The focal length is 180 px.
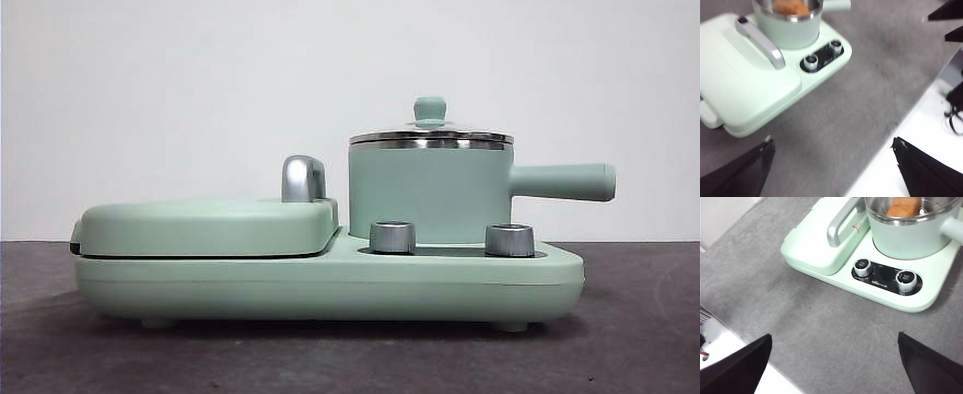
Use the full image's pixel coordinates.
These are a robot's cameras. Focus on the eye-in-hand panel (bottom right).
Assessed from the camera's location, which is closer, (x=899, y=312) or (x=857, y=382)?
(x=857, y=382)

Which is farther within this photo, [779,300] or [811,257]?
[779,300]

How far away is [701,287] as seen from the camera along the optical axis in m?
0.62

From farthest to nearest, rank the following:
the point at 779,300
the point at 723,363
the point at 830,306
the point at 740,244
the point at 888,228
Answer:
1. the point at 740,244
2. the point at 779,300
3. the point at 830,306
4. the point at 888,228
5. the point at 723,363

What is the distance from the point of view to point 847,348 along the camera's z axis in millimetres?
353

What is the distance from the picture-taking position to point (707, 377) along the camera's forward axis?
73 millimetres

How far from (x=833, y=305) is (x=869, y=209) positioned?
0.21 m

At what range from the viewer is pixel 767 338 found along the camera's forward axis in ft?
0.38

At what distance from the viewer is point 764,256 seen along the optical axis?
604 millimetres

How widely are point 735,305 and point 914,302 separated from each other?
46.3 cm

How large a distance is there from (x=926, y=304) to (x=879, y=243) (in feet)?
0.47

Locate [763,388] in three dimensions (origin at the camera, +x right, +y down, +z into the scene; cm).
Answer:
(-14.1, 18.3, 36.5)

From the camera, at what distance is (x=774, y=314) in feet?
1.50

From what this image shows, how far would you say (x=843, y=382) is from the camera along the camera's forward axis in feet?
1.06

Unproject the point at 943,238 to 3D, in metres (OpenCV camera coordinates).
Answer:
(0.183, -0.094, 0.313)

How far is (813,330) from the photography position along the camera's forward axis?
1.304 feet

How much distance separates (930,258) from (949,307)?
0.09 metres
